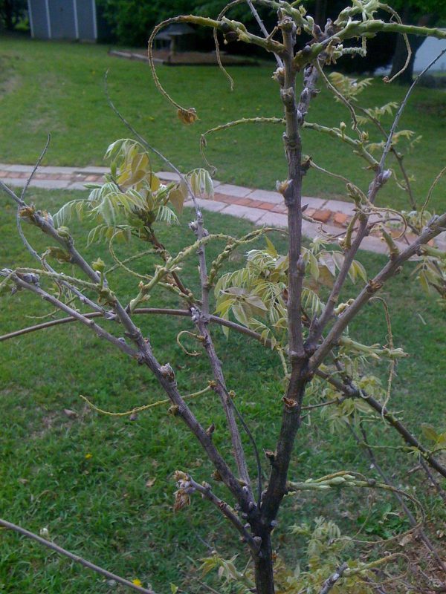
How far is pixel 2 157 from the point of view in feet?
26.9

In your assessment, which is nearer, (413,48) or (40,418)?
(40,418)

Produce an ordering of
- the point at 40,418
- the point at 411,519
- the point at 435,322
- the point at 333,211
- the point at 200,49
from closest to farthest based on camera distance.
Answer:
1. the point at 411,519
2. the point at 40,418
3. the point at 435,322
4. the point at 333,211
5. the point at 200,49

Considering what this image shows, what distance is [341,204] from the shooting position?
255 inches

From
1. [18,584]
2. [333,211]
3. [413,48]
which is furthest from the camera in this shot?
[413,48]

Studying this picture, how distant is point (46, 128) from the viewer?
385 inches

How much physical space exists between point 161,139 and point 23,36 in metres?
17.6

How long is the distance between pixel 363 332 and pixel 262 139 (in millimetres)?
5901

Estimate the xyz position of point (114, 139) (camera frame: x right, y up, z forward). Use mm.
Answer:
(-1685, 2449, 9008)

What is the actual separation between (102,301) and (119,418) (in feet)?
7.44

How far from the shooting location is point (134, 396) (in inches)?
139

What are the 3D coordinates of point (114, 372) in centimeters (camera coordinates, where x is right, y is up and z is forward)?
(-71, -49, 378)

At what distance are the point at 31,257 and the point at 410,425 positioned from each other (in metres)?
3.48

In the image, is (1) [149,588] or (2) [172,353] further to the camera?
(2) [172,353]

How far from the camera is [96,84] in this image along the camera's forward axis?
43.2 ft

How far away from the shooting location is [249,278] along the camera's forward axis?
1.62 metres

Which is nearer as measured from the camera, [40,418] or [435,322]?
[40,418]

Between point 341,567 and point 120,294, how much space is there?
3376 millimetres

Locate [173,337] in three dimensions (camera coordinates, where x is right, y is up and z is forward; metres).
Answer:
(-0.35, -0.29, 4.15)

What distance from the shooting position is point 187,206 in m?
6.32

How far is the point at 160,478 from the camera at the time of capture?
302 cm

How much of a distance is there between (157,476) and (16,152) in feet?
21.9

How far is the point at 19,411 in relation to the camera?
134 inches
